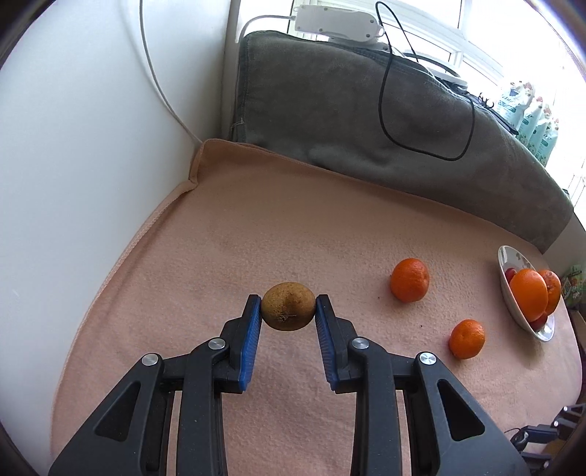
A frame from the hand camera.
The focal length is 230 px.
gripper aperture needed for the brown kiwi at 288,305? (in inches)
1

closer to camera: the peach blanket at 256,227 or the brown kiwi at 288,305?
brown kiwi

